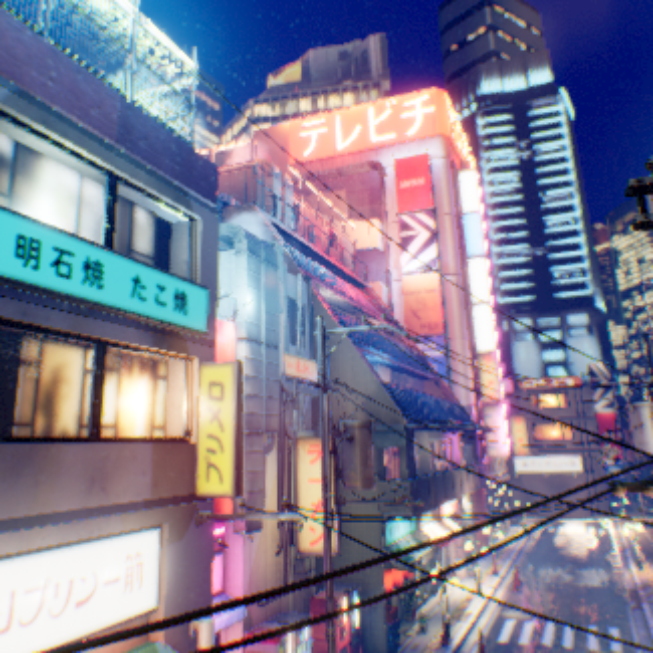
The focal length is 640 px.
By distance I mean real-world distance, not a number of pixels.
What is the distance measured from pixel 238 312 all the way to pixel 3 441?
9.95m

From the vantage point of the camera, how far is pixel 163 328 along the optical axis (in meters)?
12.1

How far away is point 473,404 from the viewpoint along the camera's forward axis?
44.6 metres

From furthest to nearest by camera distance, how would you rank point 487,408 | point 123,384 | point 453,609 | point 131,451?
point 487,408
point 453,609
point 123,384
point 131,451

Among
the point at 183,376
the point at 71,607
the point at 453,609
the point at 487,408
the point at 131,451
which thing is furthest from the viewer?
the point at 487,408

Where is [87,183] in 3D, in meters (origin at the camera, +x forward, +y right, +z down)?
(11.18, -4.32, -2.60)

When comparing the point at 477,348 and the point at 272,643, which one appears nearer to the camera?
the point at 272,643

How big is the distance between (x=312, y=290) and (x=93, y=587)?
16829mm

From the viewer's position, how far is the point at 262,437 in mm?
18475

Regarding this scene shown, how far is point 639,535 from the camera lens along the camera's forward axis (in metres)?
48.8

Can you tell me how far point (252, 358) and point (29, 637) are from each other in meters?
10.0

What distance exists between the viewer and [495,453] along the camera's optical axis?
4476 centimetres

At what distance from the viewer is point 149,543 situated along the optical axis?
37.6ft

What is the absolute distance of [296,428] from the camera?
2164cm

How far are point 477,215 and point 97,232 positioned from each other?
39.7 metres

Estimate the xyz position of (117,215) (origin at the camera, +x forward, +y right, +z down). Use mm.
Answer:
(11916, -3994, -2141)

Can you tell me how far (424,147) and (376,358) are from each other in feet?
80.8

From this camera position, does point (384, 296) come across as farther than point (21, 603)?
Yes

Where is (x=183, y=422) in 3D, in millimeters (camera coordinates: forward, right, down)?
(13024, -2866, 1840)

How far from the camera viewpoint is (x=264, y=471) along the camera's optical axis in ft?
62.8

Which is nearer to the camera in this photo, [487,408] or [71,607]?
[71,607]

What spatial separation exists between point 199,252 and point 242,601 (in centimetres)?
1090

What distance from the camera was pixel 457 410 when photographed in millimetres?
37433
